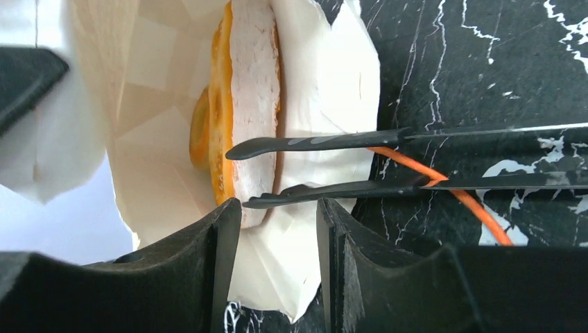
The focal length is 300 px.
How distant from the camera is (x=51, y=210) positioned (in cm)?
54.6

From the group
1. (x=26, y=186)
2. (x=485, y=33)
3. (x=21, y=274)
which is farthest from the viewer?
(x=26, y=186)

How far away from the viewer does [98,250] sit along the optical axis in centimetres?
60.3

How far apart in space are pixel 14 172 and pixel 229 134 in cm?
12.4

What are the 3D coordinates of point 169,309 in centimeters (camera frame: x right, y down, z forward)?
(-2.7, 3.0, 6.5)

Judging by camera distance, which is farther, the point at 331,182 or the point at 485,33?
the point at 331,182

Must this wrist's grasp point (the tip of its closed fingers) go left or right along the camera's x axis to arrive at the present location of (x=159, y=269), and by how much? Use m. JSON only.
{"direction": "left", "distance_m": 0.019}

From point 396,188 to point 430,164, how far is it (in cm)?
2.0

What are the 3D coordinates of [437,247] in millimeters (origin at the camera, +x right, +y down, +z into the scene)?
(68, 37, 141)

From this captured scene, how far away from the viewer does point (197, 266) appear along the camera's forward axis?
0.084 metres

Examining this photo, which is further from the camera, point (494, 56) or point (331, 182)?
point (331, 182)

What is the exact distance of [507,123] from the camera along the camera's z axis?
0.408 ft

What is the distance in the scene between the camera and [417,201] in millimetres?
152

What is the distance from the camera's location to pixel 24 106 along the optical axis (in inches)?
5.50

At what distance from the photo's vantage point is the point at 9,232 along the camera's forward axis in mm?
520

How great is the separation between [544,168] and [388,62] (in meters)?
0.099

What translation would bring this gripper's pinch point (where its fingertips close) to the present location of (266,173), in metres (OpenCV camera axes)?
(-0.013, -0.014, 0.080)

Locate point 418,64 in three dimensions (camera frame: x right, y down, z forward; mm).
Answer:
(67, -57, 162)

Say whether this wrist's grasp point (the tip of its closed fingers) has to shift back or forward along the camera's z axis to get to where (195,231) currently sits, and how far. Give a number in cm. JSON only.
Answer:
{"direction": "back", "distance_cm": 5.1}

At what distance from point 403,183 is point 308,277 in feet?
0.326

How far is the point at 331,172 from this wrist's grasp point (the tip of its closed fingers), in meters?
0.060

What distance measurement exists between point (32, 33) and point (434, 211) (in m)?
0.206

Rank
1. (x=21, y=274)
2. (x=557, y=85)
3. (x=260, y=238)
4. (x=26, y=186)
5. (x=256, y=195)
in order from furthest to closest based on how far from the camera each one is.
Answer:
1. (x=260, y=238)
2. (x=256, y=195)
3. (x=26, y=186)
4. (x=557, y=85)
5. (x=21, y=274)

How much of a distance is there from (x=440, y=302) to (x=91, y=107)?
0.192 m

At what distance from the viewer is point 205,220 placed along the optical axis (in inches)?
4.40

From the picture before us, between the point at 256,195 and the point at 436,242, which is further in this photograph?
the point at 256,195

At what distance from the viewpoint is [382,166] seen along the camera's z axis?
172 mm
